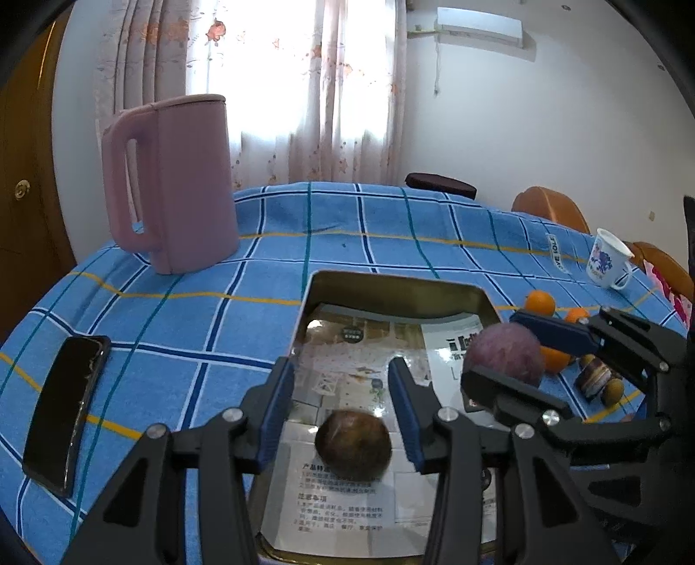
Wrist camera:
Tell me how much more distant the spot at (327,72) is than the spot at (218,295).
approximately 32.6 inches

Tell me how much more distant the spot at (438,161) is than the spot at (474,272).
approximately 72.6 inches

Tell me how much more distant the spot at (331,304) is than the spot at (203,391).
approximately 3.0 inches

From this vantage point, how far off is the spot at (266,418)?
approximately 3.0 inches

